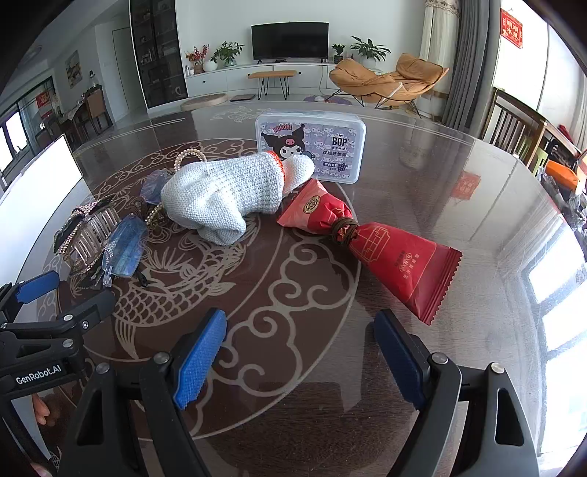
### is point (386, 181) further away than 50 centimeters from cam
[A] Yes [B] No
[B] No

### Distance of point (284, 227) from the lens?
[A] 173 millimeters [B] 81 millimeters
[A] 173 millimeters

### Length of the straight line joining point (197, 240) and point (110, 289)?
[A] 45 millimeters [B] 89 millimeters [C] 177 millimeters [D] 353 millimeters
[B] 89 millimeters

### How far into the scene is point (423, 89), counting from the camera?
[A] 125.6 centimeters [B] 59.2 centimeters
[A] 125.6 centimeters

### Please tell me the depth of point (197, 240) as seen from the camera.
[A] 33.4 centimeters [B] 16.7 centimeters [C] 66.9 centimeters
[B] 16.7 centimeters

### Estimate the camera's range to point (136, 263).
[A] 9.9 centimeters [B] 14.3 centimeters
[B] 14.3 centimeters

